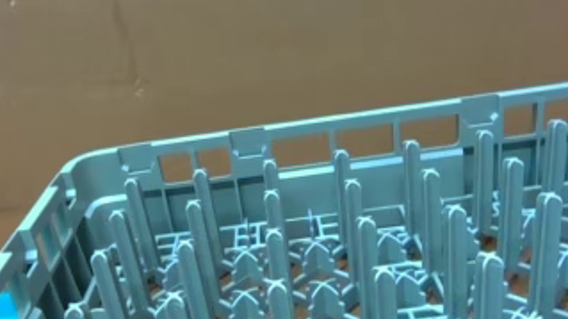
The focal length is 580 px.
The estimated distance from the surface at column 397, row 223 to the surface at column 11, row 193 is forty-three centimetres.
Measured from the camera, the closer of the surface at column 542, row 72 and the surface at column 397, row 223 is the surface at column 397, row 223.
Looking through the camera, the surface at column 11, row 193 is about sixty-four centimetres away.
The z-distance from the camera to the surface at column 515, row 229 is forty-three centimetres.
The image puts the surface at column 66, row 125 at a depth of sixty-one centimetres.
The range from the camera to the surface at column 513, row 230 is forty-three centimetres.
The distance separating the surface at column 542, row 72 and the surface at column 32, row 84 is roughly fifty-one centimetres.
